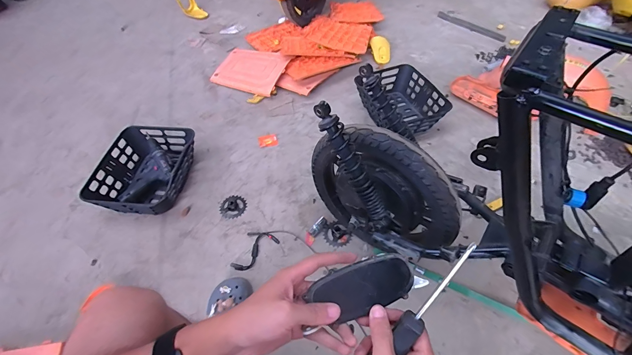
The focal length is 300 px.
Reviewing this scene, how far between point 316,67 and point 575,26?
3.629ft

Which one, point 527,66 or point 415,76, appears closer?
point 527,66

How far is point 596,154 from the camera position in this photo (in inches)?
44.28

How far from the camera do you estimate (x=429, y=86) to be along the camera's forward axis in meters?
1.254

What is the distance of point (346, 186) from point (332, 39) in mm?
975

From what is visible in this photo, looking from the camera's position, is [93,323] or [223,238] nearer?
[93,323]

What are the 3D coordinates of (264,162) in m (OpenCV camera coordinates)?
(-0.193, -0.056, 1.133)

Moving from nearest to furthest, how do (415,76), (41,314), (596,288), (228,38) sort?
(596,288)
(41,314)
(415,76)
(228,38)

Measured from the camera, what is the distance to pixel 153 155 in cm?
106.7

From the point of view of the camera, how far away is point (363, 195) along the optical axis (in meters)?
0.610

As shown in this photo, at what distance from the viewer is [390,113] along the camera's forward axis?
0.703 metres

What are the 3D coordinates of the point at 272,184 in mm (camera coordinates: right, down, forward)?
(-154, 26, 1067)

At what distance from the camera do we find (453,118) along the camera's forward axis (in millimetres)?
1250

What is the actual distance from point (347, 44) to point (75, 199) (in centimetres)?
126.5

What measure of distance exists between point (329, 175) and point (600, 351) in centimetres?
60.8

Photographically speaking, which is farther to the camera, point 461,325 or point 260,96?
point 260,96

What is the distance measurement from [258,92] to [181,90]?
35.4 cm

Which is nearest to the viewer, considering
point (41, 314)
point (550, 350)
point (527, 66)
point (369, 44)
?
point (527, 66)

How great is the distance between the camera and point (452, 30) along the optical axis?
174.7cm

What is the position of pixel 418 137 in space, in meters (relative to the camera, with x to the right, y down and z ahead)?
(0.411, -0.160, 1.218)

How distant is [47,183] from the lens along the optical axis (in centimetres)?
103.4

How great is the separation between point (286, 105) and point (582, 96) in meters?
1.177

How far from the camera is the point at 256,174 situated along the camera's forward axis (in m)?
1.097
